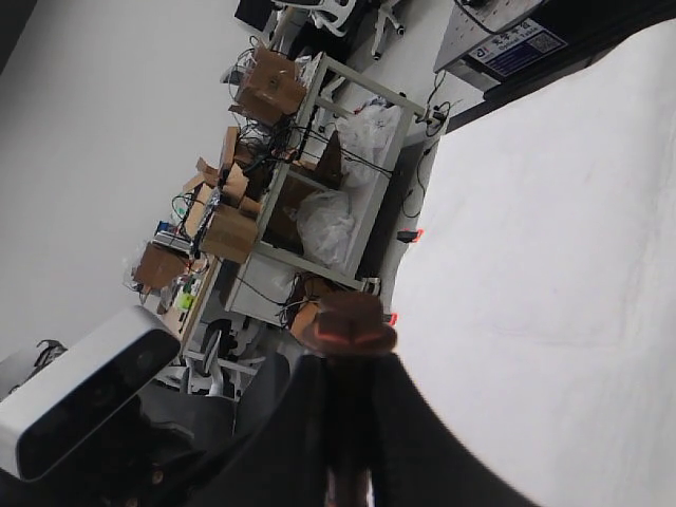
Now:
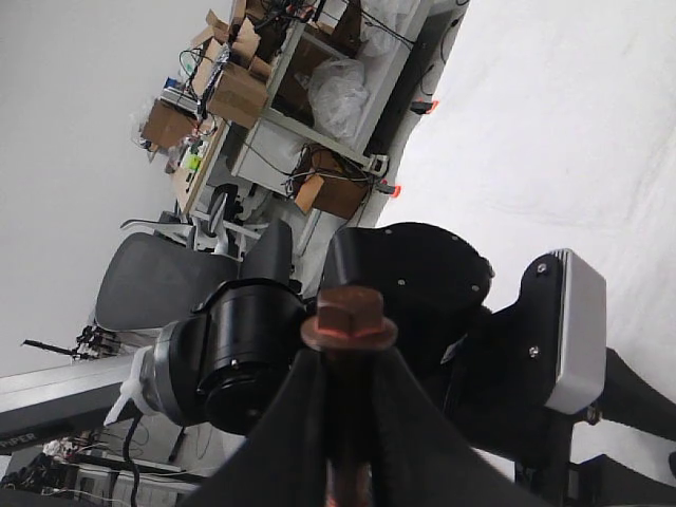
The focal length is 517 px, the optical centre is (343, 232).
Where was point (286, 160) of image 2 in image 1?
[279, 290]
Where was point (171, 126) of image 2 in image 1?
[163, 267]
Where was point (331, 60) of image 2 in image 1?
[316, 193]
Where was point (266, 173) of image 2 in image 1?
[260, 305]
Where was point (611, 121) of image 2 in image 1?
[586, 243]
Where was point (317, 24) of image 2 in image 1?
[300, 162]
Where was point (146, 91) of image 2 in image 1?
[139, 234]
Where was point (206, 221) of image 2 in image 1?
[200, 361]
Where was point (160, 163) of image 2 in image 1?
[152, 304]
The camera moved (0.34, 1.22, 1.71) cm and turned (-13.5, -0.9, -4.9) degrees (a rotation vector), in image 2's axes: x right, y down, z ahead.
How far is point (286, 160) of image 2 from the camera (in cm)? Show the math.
In image 1: (279, 290)
Lens distortion: small
Corrected for the turn = (279, 290) rotated by (13.5, 0.9, 4.9) degrees = (288, 162)
Parallax in x = 288 - 286 = 2 px, too small to triangulate
Depth by eye ≈ 292.4 cm
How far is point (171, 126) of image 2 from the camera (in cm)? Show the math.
In image 1: (163, 267)
Lens distortion: small
Corrected for the turn = (163, 267) rotated by (13.5, 0.9, 4.9) degrees = (172, 129)
Parallax in y = 129 - 126 = 3 px, too small to triangulate
Depth by eye ≈ 363.2 cm
